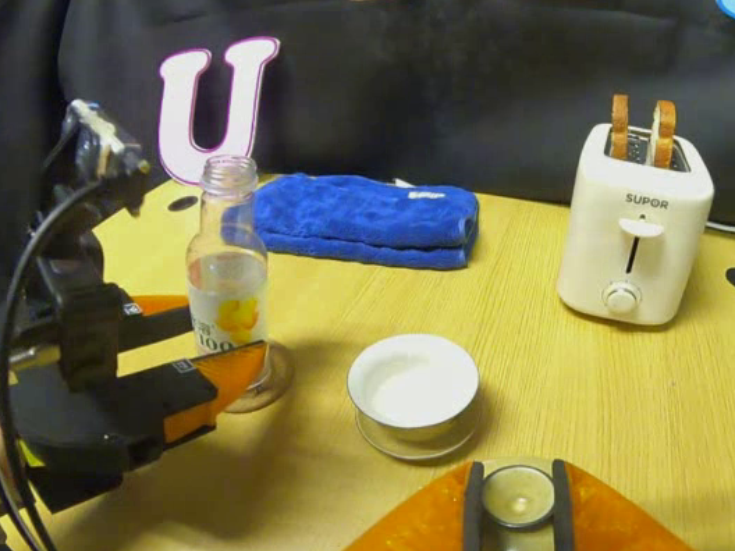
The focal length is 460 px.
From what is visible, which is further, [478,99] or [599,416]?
[478,99]

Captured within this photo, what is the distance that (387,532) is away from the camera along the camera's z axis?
10.4 centimetres

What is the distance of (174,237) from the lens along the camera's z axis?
66.6 centimetres

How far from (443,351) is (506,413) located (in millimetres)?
77

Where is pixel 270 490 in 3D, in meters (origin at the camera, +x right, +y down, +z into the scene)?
(-0.084, 0.173, 0.291)

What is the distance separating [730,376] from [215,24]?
3.091 ft

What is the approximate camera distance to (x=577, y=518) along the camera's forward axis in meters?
0.095

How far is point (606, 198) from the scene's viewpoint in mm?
328

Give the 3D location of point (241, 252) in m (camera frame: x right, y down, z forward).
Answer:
(-0.083, -0.016, 0.284)

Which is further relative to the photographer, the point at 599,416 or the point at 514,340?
the point at 514,340

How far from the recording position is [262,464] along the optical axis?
12.34 inches

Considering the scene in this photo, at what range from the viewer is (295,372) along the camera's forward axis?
398mm

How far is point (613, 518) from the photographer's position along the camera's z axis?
3.58 inches

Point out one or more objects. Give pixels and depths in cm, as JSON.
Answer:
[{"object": "teacup lid", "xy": [517, 494], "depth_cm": 11.8}]

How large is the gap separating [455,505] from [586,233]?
323 millimetres

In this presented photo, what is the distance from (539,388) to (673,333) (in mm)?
163

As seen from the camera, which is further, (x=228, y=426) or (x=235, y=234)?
(x=228, y=426)

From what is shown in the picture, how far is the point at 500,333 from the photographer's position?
0.407m
